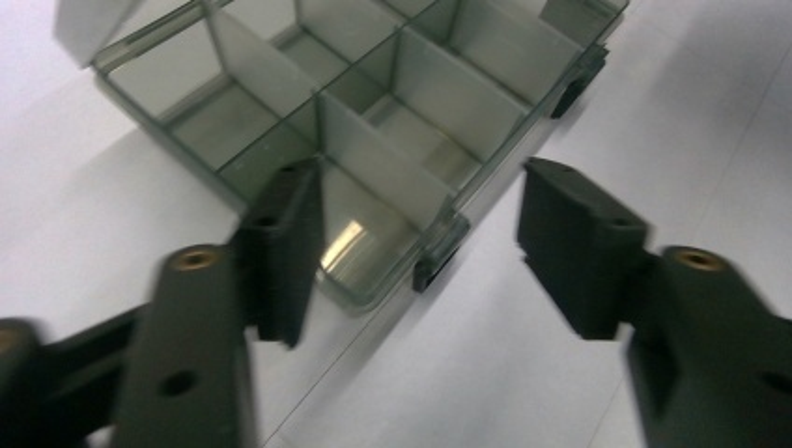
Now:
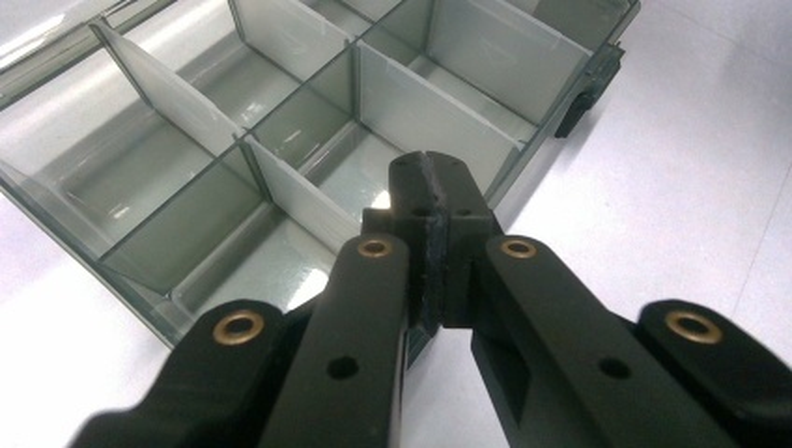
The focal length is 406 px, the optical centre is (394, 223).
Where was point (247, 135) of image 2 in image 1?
[323, 90]
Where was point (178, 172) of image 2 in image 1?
[246, 125]
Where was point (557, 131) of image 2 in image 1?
[552, 113]
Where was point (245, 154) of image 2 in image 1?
[317, 106]
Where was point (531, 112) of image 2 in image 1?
[532, 96]
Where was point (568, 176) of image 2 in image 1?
[560, 149]
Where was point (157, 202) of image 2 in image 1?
[230, 147]
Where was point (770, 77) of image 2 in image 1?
[725, 84]
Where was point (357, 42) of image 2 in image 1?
[404, 28]
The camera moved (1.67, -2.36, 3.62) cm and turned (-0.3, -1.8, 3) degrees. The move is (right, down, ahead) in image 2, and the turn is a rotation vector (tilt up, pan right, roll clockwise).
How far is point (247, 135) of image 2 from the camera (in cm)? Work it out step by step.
Match in image 1: (323, 90)
Lens distortion: small
Corrected for the turn = (323, 90) rotated by (0.3, 1.8, -3) degrees = (329, 92)
Disparity in x = 329 − 247 = 82 px
Pixels from centre = 329 − 394 = -65 px
Depth = (focal length × move right − pixels from centre × move ahead) ÷ disparity = (406 × 1.67 − (-65) × 3.62) ÷ 82 = (678.02 − (-235.3)) ÷ 82 = 913.32 ÷ 82 = 11.1 cm
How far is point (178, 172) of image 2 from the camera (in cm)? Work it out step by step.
Match in image 1: (246, 125)
Lens distortion: small
Corrected for the turn = (246, 125) rotated by (0.3, 1.8, -3) degrees = (255, 131)
Disparity in x = 255 − 178 = 77 px
Pixels from centre = 255 − 394 = -139 px
Depth = (focal length × move right − pixels from centre × move ahead) ÷ disparity = (406 × 1.67 − (-139) × 3.62) ÷ 77 = (678.02 − (-503.18)) ÷ 77 = 1181.2 ÷ 77 = 15.3 cm
